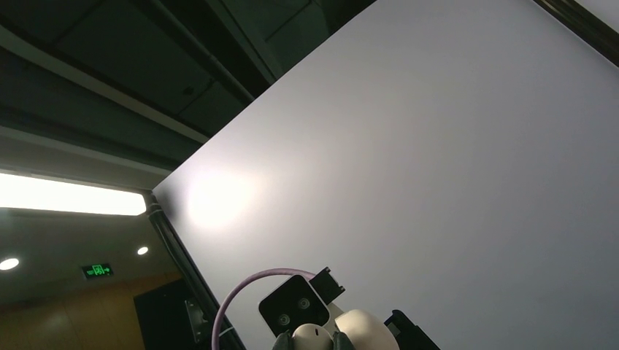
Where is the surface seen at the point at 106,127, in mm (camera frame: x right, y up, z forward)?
(-1726, 422, 2710)

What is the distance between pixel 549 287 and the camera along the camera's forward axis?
0.598 m

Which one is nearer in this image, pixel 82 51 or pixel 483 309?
pixel 483 309

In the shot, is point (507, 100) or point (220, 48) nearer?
point (507, 100)

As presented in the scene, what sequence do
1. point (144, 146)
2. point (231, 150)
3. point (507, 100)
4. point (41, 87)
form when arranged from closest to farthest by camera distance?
point (507, 100) < point (231, 150) < point (41, 87) < point (144, 146)

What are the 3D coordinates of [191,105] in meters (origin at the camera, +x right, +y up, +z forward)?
(-1.324, 0.819, 3.651)

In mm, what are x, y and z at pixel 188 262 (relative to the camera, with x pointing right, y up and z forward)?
(-294, -216, 788)

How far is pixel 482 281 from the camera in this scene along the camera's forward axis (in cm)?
62.9

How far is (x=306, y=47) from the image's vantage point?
3.582 m

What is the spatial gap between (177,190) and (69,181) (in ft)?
0.899

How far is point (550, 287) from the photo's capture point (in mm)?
598

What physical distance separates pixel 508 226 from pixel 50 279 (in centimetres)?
369.8

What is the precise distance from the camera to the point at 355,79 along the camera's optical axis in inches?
30.58

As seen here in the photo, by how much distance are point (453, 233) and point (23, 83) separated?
2699 millimetres

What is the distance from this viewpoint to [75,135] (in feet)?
8.260

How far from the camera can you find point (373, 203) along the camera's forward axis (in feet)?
2.338

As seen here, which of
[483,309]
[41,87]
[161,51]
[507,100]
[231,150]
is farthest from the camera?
[161,51]

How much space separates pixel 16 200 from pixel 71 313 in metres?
3.321

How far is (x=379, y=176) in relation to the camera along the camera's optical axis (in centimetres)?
72.1

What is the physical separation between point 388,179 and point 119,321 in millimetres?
3650

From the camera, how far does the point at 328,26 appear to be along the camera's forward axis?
11.587 feet

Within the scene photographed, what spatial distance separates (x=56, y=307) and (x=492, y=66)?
3828mm

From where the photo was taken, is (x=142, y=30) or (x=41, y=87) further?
(x=142, y=30)
